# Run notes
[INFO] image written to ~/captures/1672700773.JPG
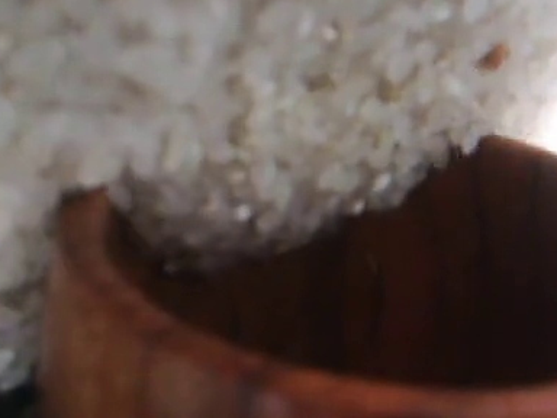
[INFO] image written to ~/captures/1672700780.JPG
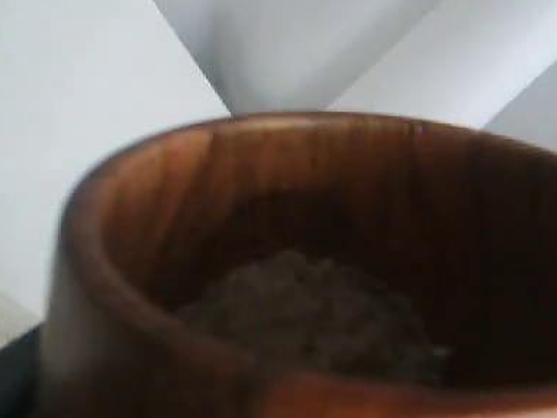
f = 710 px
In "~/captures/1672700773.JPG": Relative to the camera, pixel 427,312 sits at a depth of 11 centimetres.
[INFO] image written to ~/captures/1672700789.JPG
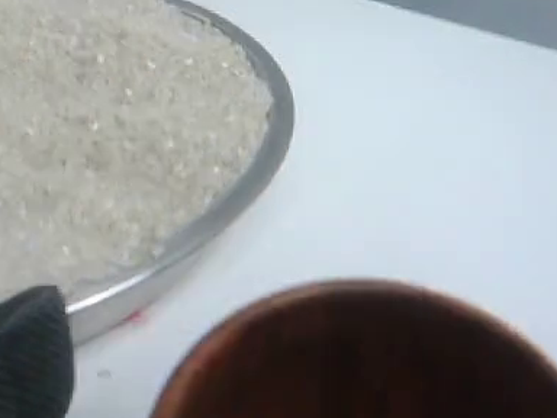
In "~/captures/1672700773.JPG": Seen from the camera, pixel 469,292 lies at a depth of 11 centimetres.
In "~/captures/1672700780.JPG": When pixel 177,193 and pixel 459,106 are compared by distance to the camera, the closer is pixel 177,193.
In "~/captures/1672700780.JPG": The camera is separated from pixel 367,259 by 12 centimetres.
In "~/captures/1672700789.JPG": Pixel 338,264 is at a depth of 25 centimetres.
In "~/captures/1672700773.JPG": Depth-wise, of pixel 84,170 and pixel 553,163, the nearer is pixel 84,170.
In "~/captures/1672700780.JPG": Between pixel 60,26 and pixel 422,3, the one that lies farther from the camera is pixel 60,26.
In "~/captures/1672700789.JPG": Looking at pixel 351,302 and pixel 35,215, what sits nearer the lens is pixel 351,302.
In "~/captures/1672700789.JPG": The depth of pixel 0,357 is 9 centimetres.
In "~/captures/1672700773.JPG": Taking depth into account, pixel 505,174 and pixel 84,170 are 6 centimetres apart.
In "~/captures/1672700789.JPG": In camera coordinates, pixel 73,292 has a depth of 19 centimetres.
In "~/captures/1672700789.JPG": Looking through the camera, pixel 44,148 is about 27 centimetres away.
